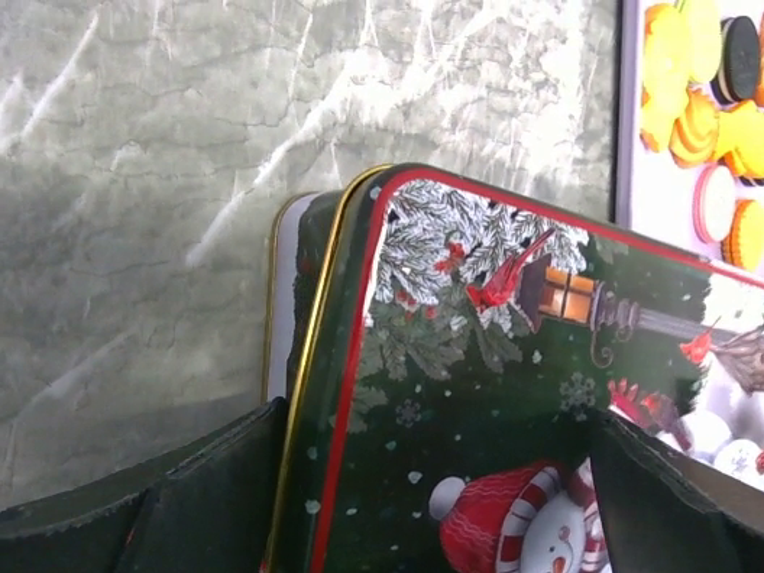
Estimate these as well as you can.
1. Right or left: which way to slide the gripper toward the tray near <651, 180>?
right
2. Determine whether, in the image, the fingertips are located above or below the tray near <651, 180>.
below
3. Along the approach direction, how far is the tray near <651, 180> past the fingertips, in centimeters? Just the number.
17.1
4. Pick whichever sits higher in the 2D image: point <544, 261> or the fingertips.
point <544, 261>
